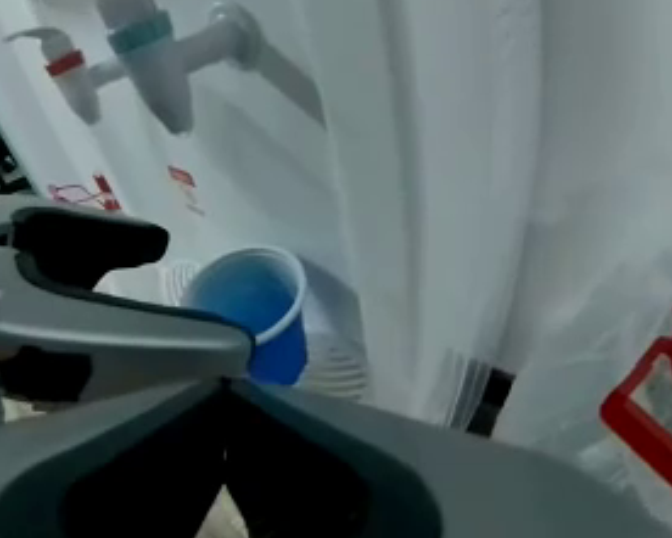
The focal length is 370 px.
(1) which is deeper point <234, 234> or point <420, 88>
Solution: I think point <234, 234>.
(2) which is deeper point <186, 47> or point <315, 359>
Solution: I think point <315, 359>.
(3) which is deeper the cup at <254, 305> or point <346, 254>
Solution: I think the cup at <254, 305>.
(4) which is deeper point <154, 130> or point <332, 93>
Solution: I think point <154, 130>.
(5) I need the actual distance from point <346, 254> to the cup at <254, 305>, not the on-screen one.
Solution: That's roughly 7.8cm.
(6) In the actual world, point <315, 359> is how far from point <186, 47>?
Solution: Estimated: 20.0cm.
